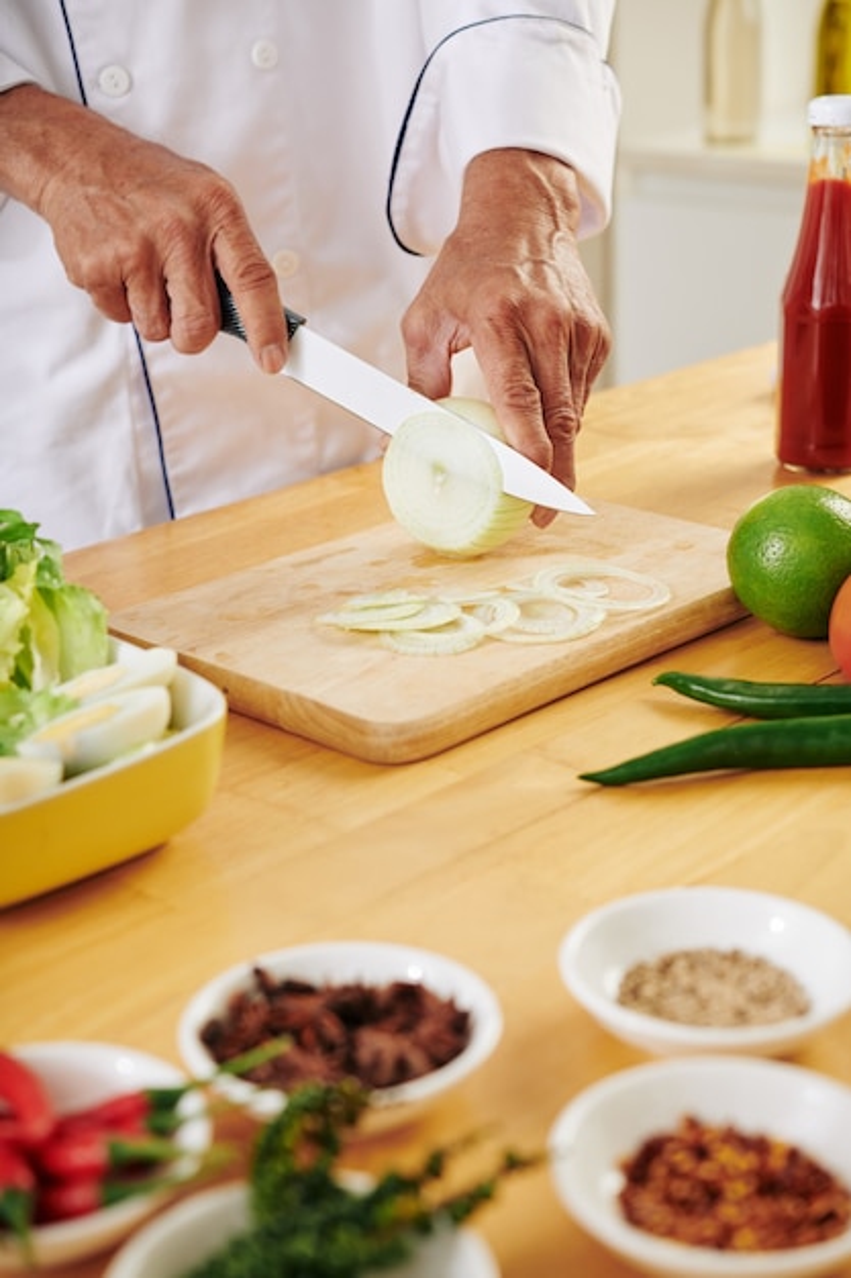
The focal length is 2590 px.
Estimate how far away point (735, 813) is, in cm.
103.0
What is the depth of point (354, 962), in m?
0.863
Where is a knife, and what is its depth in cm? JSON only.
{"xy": [388, 401], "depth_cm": 128.3}
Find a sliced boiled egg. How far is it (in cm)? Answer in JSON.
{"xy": [101, 729], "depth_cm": 95.5}
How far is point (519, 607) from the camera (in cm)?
122.5
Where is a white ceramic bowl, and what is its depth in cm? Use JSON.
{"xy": [349, 970], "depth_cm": 86.2}
